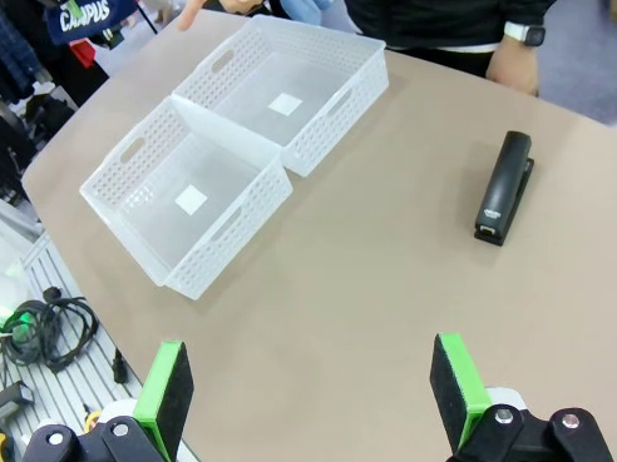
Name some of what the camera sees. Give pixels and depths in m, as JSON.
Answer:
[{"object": "pouch", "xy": [90, 13], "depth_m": 0.635}]

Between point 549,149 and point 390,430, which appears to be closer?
point 390,430

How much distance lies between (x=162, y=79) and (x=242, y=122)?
0.308 metres

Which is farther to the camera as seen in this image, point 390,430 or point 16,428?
point 16,428

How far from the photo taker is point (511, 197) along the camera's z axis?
43.5cm

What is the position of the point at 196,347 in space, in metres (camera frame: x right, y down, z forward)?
(-0.135, 0.141, 0.527)

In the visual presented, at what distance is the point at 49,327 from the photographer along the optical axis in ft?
2.663

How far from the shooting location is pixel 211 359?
0.511 m

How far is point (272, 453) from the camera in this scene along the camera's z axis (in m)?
0.429

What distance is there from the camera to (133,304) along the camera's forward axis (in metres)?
0.597

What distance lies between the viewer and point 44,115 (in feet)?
10.136

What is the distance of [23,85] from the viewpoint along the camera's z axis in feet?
5.287

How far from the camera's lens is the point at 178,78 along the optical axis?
0.861 m

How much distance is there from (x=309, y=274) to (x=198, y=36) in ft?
2.206

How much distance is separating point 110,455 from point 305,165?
51.1 centimetres

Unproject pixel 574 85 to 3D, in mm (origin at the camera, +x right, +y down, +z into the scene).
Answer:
(1100, -592, 1588)

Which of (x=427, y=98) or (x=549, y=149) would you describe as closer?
(x=549, y=149)

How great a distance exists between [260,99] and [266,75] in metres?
0.060
